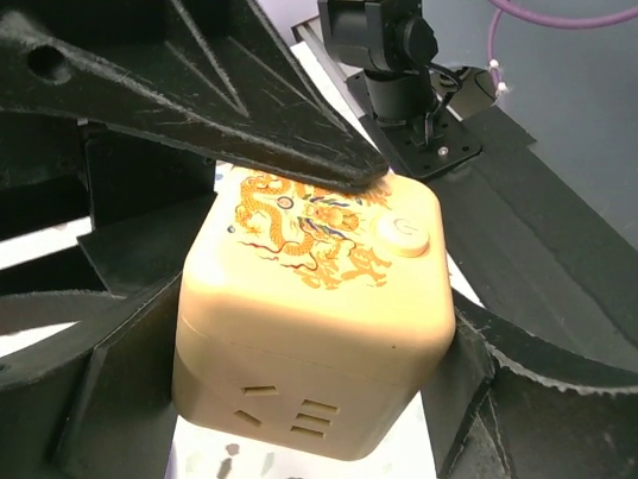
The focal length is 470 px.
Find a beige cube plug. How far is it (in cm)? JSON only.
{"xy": [316, 319], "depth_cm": 8.6}
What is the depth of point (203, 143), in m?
0.11
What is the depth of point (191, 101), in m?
0.11
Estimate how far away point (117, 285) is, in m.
0.14
